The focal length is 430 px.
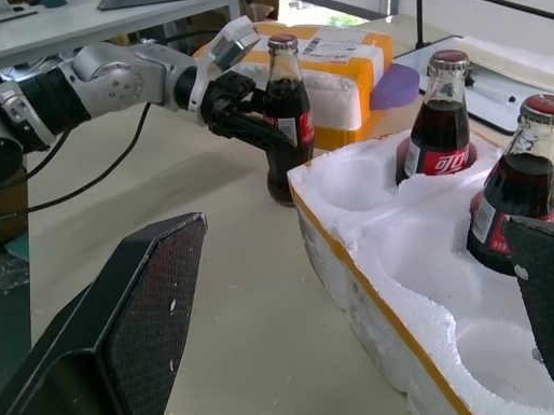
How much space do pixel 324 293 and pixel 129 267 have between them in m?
0.306

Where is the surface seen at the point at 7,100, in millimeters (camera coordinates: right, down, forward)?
(-235, -93, 378)

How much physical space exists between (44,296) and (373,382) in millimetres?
298

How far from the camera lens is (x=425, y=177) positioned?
1.051 ft

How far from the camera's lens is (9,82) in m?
0.394

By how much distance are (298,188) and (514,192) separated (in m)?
0.149

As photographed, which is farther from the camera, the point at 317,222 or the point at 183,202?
the point at 183,202

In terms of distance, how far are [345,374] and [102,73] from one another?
0.335 meters

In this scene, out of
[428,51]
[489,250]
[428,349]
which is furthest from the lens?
[428,51]

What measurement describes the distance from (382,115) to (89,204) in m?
0.368

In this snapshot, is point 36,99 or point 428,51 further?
point 428,51

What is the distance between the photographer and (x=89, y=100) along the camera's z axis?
404mm

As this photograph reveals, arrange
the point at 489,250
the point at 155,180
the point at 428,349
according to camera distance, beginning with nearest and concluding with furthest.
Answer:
the point at 428,349
the point at 489,250
the point at 155,180

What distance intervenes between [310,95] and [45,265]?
0.332m

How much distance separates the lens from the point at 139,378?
2.65 inches

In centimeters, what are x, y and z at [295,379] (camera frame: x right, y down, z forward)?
(1.4, 12.4, 30.9)

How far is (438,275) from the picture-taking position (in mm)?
287

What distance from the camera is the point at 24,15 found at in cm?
133.1

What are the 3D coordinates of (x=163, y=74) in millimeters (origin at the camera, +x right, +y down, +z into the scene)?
(-112, -131, 425)

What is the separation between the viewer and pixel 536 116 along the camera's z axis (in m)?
0.229

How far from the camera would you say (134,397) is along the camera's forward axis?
0.066 m

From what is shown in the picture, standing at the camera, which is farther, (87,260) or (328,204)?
(87,260)

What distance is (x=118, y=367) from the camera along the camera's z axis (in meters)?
0.061
